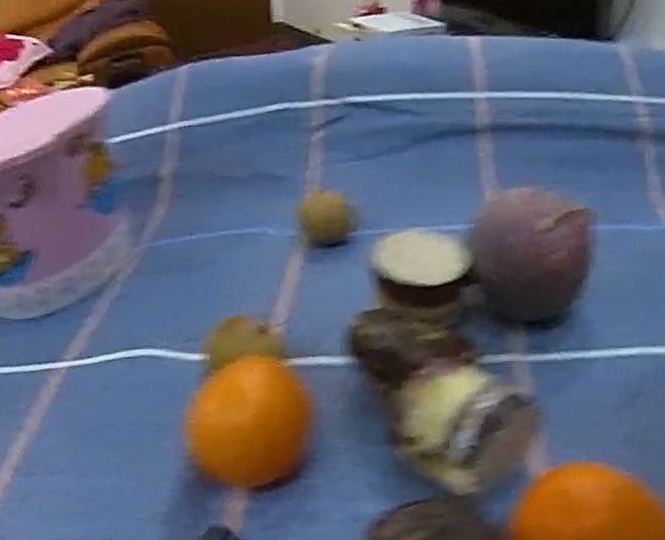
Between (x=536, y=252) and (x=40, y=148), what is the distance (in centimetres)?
19.7

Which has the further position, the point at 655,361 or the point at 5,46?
the point at 5,46

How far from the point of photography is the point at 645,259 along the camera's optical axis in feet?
0.816

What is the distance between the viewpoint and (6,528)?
0.544ft

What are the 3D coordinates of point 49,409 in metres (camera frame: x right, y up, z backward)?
(-0.109, -0.047, -0.211)

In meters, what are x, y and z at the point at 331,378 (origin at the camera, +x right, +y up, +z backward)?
(0.000, -0.037, -0.209)

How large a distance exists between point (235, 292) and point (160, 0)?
4.160m

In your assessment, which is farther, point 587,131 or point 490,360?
point 587,131

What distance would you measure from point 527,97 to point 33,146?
248 millimetres

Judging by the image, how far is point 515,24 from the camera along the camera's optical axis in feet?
5.588

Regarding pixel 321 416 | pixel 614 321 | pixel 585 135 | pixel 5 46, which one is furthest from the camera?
pixel 5 46

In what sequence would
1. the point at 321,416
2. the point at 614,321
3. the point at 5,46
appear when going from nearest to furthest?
1. the point at 321,416
2. the point at 614,321
3. the point at 5,46

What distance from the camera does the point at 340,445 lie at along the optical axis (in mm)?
184

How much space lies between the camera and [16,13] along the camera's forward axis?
3.076m

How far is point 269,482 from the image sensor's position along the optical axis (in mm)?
170

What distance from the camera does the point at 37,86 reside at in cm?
196.5

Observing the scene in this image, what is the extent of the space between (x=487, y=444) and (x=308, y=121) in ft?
0.772

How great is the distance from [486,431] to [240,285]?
142 mm

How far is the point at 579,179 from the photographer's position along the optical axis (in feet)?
0.984

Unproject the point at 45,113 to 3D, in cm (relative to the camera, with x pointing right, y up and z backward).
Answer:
(-14.1, 7.9, -27.1)

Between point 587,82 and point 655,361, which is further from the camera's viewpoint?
point 587,82

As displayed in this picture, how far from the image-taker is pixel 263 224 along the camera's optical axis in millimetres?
304

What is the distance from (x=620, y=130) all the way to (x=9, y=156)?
0.980ft
